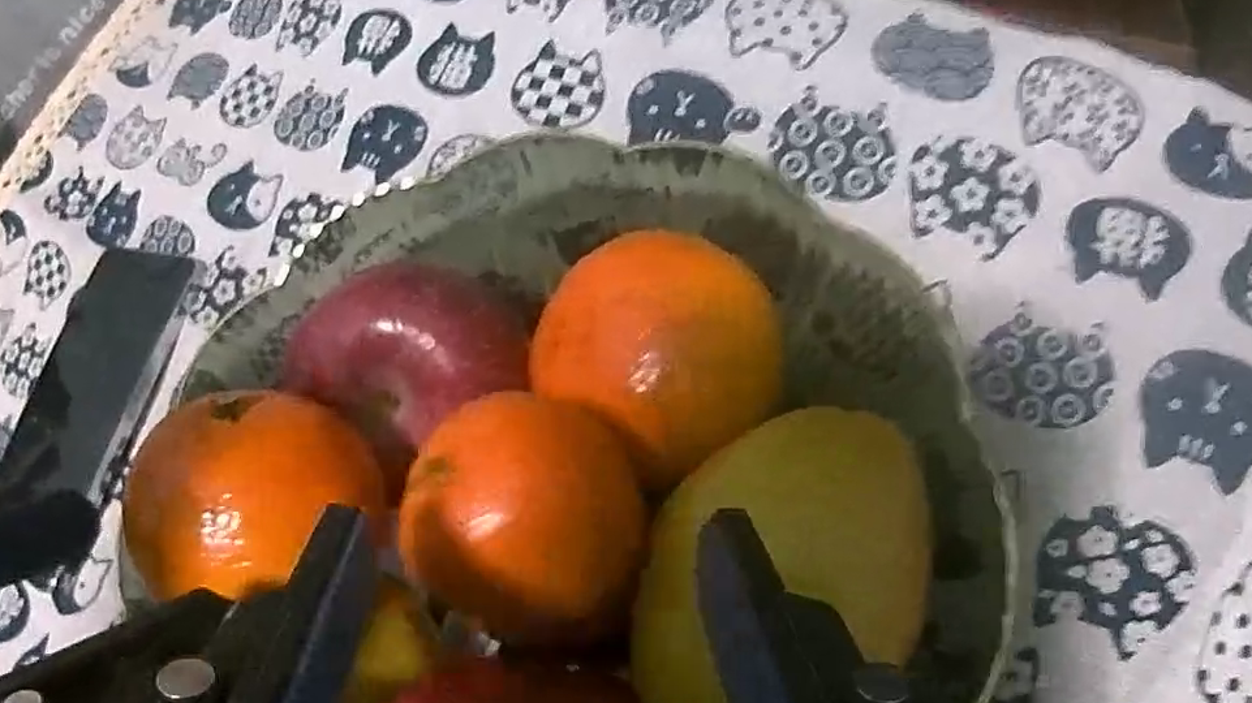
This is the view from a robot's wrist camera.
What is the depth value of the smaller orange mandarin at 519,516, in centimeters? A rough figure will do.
Somewhere near 15 centimeters.

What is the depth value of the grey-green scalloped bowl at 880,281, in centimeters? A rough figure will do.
Somewhere near 17 centimeters.

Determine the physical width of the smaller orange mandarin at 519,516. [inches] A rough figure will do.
Maybe 2 inches.

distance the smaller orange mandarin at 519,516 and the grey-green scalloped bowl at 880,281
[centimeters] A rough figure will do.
10 centimeters

